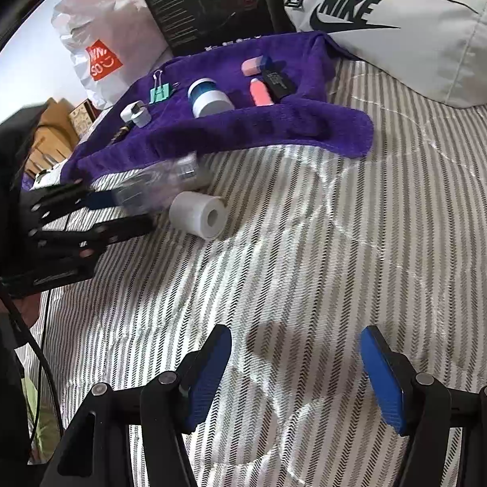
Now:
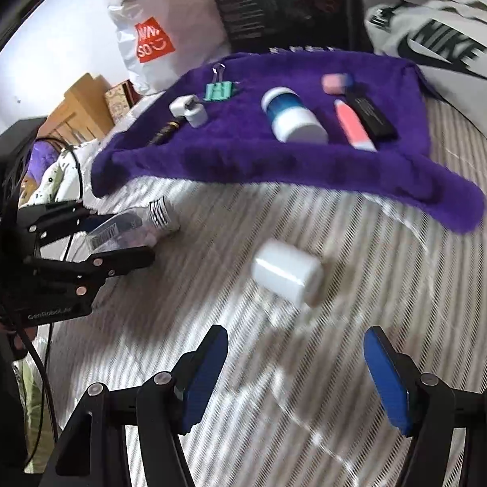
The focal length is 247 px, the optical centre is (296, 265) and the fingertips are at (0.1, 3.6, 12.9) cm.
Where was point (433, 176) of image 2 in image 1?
[315, 112]
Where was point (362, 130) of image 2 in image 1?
[267, 96]
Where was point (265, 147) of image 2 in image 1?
[183, 125]
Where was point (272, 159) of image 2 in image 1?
[190, 133]
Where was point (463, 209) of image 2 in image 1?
[352, 136]
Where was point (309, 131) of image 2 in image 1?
[217, 106]
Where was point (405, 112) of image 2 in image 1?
[306, 73]
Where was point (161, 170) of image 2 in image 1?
[115, 166]
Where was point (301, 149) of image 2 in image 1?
[208, 120]
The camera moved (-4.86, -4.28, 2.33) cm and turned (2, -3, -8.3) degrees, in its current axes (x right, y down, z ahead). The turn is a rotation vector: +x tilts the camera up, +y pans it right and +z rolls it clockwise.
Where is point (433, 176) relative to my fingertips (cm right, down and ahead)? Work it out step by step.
In image 1: (315, 112)
Lens distortion: too large to triangulate
Depth by eye ≈ 12.4 cm
Right of the camera ≈ 8.2 cm
Down from the camera ≈ -5.3 cm
Offset = (right, down, depth) - fingertips = (8.2, -5.3, 12.4) - (0.1, 3.6, 12.9) = (8.1, -8.9, -0.5) cm
Would closing now pinch that exact spot? no
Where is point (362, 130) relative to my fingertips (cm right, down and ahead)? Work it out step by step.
In image 1: (267, 96)
Lens distortion: too large to triangulate
Depth by eye ≈ 17.6 cm
Right of the camera ≈ 5.5 cm
Down from the camera ≈ -11.2 cm
Offset = (right, down, depth) - fingertips = (5.5, -11.2, 17.6) - (0.1, 3.6, 12.9) = (5.4, -14.8, 4.7) cm
Would closing now pinch that exact spot? no
